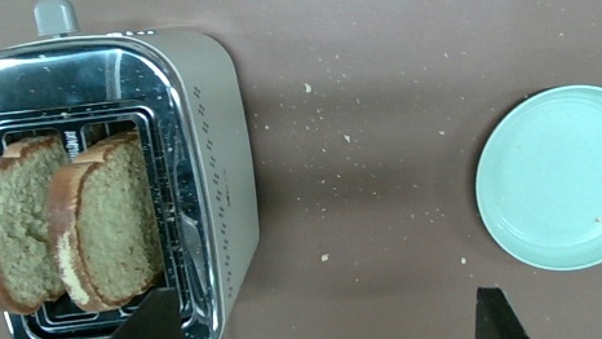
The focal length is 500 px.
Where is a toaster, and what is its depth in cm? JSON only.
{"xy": [78, 87], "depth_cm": 31.9}
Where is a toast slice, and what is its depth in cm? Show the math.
Pixel: (12, 271)
Endpoints: (9, 310), (14, 142)
Apparent size = sqrt((14 - 9)^2 + (310 - 142)^2) = 168 px
Real size ≈ 10.3 cm
Depth = focal length * real size / apparent size = 500 * 10.3 / 168 = 30.7 cm
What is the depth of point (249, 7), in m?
0.493
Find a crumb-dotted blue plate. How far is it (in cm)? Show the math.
Pixel: (571, 167)
Endpoints: (570, 86), (570, 268)
Apparent size = 268 - 86 = 182 px
Real size ≈ 19.9 cm
Depth = focal length * real size / apparent size = 500 * 19.9 / 182 = 54.7 cm
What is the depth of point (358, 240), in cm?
54.0
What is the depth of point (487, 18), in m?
0.503
